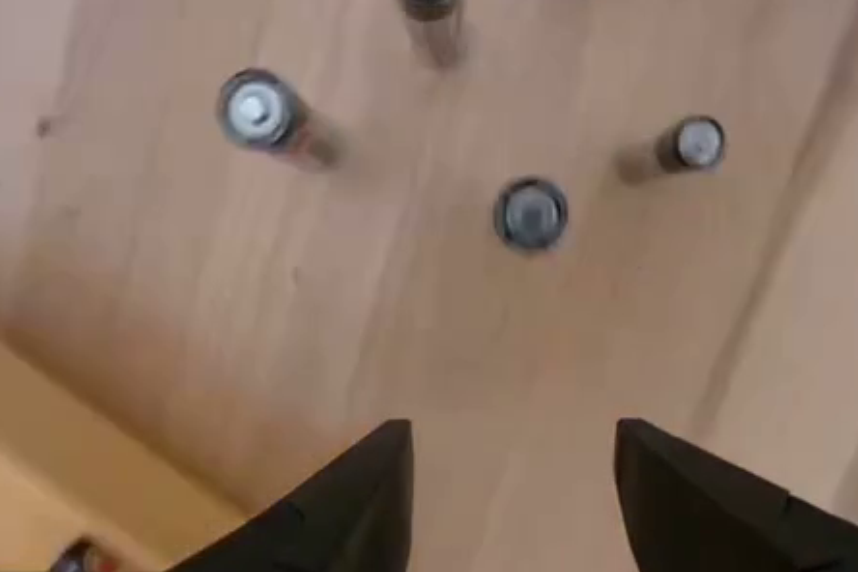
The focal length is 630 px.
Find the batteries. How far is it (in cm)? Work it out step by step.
Position in the image: (530, 213)
Edge pixels: (493, 214), (567, 214)
Size in the image = 567 - 493 = 74 px
Real size ≈ 1.4 cm
Distance from the camera = focal length · real size / size in the image = 630 · 1.4 / 74 = 11.9 cm
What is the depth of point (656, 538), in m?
0.09
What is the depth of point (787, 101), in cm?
16.7
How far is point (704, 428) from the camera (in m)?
0.18
